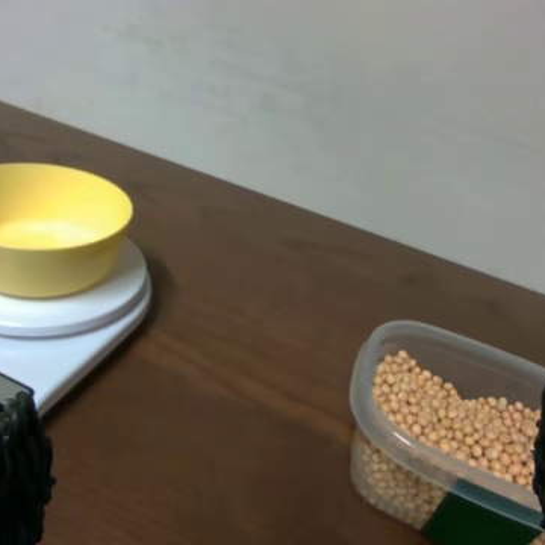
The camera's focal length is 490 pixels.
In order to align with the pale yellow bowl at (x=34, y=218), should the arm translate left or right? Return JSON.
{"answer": "left"}
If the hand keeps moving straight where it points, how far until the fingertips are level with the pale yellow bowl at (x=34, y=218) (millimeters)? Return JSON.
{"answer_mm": 266}
